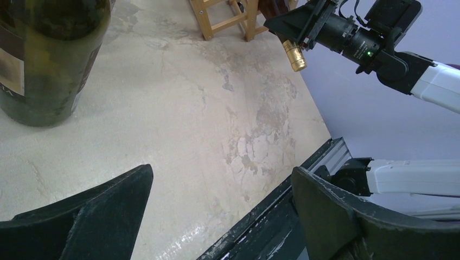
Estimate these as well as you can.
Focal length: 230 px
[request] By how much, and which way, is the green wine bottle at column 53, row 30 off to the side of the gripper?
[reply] left by 111 mm
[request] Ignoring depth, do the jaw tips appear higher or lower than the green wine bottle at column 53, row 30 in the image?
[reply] lower
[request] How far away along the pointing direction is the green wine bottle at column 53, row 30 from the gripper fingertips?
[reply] 70 mm
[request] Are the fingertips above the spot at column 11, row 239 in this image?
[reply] yes
